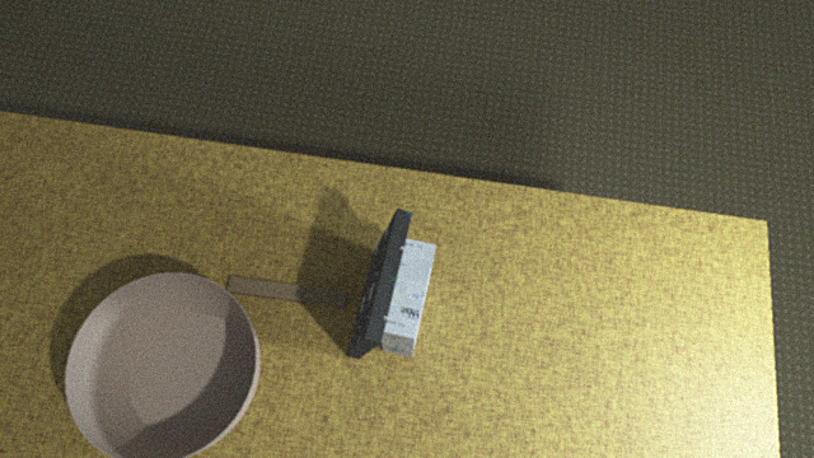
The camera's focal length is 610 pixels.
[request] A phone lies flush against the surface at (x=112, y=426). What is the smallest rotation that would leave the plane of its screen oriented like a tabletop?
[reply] 74 deg
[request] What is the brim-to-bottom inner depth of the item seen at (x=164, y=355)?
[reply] 11 cm
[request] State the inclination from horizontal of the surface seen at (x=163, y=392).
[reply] 0 deg
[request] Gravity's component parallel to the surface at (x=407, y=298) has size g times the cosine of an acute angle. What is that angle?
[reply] 90 deg
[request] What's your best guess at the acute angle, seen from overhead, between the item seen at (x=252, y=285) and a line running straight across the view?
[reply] 7 deg
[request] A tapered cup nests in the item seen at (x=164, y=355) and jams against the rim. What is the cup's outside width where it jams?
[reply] 22 cm
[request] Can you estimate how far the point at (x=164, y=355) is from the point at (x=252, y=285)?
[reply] 15 cm
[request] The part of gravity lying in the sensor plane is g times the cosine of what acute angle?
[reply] 70 deg
